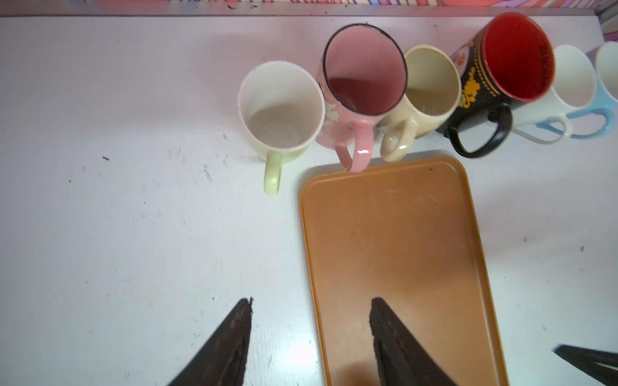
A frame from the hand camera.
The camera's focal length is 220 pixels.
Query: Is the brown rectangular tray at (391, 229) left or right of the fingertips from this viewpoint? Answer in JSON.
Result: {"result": "right"}
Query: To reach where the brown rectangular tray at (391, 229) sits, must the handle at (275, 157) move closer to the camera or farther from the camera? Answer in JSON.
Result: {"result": "farther"}
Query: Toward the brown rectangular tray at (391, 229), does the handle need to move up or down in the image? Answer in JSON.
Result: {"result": "down"}
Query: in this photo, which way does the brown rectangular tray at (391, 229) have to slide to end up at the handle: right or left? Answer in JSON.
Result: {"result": "left"}
